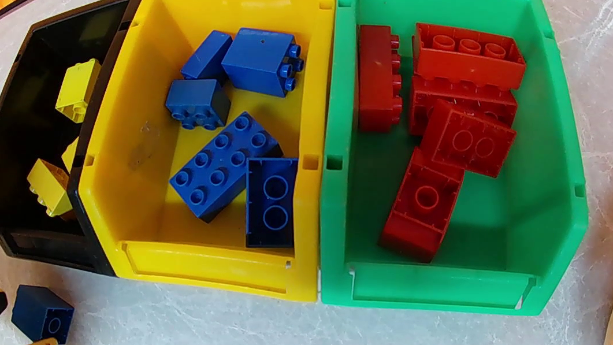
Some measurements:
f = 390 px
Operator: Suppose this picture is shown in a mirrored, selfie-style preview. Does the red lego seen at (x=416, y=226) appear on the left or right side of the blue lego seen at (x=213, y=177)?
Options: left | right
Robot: left
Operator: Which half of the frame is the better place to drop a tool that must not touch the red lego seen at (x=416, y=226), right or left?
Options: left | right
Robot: left
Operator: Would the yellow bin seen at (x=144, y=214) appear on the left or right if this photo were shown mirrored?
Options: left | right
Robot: right
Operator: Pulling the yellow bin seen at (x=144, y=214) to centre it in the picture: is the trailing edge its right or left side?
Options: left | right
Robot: left
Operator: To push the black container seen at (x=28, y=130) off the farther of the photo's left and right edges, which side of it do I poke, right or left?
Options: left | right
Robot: left
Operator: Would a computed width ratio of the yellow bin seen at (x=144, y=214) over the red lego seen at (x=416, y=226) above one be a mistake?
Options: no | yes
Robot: no
